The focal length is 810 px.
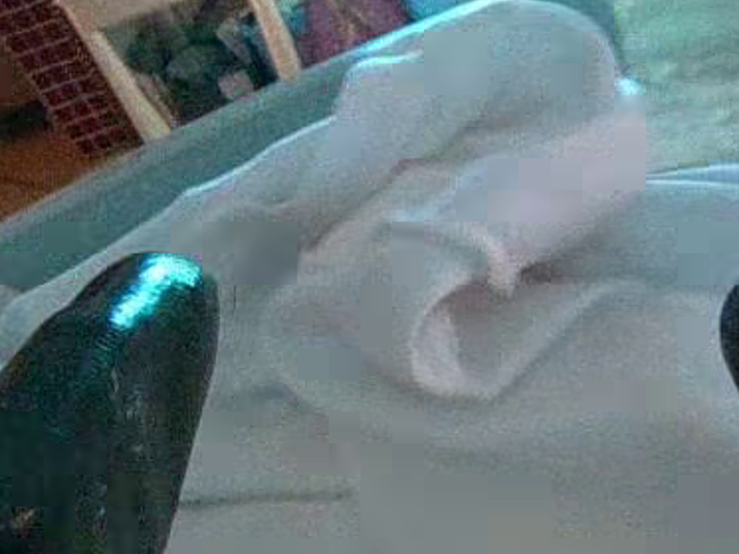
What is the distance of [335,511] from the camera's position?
195 mm

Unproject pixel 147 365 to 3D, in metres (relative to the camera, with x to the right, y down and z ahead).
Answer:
(-0.021, 0.009, 0.081)

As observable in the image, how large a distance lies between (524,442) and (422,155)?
10.8 cm

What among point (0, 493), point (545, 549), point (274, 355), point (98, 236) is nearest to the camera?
point (0, 493)

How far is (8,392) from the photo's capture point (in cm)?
7.0

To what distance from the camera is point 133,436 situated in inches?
3.00

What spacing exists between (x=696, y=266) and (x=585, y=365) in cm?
4.7

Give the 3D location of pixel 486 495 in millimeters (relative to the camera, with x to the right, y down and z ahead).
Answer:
(25, 47, 174)

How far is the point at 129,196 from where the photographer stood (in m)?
0.421

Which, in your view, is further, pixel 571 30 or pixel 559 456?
pixel 571 30

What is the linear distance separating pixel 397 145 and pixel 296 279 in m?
0.056

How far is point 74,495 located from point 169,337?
25 mm

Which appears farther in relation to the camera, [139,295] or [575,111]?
[575,111]

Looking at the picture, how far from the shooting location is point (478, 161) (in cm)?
22.2

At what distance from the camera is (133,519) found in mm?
77

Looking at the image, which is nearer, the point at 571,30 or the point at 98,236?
the point at 571,30

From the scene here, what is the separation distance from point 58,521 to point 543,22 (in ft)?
0.689

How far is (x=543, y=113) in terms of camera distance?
9.08 inches

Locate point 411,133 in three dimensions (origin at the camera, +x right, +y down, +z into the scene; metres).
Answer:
(0.013, -0.045, 0.252)

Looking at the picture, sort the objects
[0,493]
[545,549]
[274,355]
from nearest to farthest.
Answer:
[0,493]
[545,549]
[274,355]

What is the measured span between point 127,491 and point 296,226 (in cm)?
19.5

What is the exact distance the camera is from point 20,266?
1.393 ft

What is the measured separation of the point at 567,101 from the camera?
226 mm
